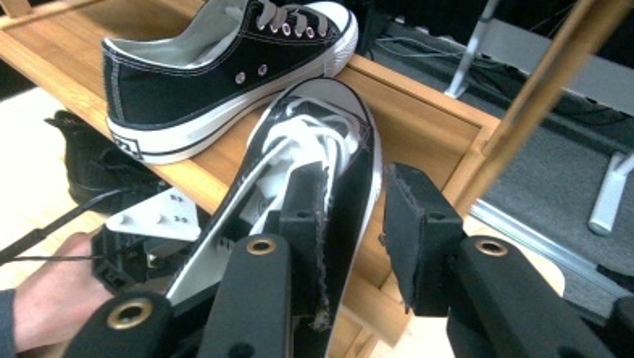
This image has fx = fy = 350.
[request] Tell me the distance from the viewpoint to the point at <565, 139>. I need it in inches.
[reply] around 62.9 inches
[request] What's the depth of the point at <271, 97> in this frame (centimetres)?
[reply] around 28.5 centimetres
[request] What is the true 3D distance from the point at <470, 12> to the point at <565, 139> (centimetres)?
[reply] around 78.1 centimetres
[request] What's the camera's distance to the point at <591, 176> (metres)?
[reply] around 1.456 metres
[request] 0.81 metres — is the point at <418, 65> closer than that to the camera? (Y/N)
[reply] N
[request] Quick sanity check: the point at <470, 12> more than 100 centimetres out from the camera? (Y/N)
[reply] Y
